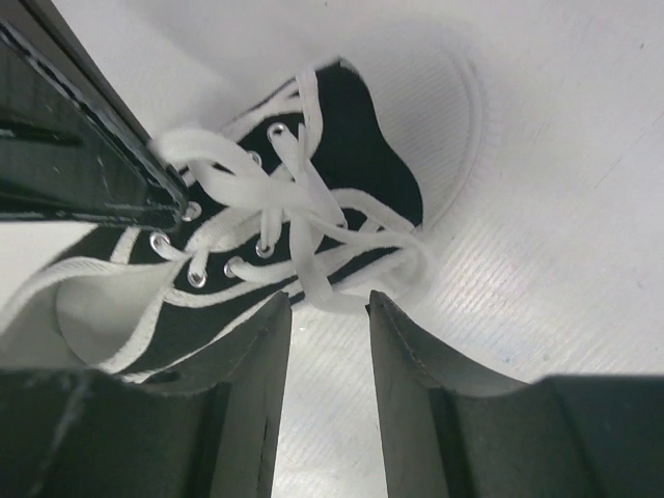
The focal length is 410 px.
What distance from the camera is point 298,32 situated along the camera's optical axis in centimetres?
19.8

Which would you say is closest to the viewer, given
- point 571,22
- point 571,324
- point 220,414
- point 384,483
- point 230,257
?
point 220,414

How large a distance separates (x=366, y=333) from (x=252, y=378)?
0.460ft

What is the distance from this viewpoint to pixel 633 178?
0.181 m

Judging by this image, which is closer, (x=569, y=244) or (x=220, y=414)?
(x=220, y=414)

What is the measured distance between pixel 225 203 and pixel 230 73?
0.103m

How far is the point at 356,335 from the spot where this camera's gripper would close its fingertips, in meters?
0.075

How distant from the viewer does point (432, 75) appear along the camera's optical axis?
0.156m

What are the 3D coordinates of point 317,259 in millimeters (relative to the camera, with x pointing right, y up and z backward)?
(-6, -2, -164)

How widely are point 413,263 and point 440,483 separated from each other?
0.422 ft

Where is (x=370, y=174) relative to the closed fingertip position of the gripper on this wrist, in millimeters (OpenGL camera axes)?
(16, 49, -12)

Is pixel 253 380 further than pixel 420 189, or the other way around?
pixel 420 189

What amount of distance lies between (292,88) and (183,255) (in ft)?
0.256

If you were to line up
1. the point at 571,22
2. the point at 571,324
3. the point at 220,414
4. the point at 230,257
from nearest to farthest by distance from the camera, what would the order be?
the point at 220,414 < the point at 230,257 < the point at 571,22 < the point at 571,324

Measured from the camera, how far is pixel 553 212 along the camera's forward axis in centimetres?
18.9

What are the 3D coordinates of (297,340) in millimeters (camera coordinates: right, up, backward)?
(-20, -48, -225)

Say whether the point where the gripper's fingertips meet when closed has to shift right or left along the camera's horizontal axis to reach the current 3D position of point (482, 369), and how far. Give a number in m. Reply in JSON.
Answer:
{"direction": "right", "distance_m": 0.031}

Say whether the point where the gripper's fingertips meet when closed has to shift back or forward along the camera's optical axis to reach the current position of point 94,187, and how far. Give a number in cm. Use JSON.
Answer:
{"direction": "back", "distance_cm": 3.9}

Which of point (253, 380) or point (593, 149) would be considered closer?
point (253, 380)

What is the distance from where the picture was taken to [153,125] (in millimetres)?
221

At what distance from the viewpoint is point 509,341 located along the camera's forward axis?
203mm

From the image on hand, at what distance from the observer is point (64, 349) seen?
206 millimetres

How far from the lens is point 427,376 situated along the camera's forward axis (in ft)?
0.245

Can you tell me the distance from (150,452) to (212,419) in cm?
1.1

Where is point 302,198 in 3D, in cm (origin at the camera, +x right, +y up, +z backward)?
(-1.1, 2.1, -14.9)

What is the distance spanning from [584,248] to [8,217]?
0.220 meters

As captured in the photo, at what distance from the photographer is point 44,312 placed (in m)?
0.195
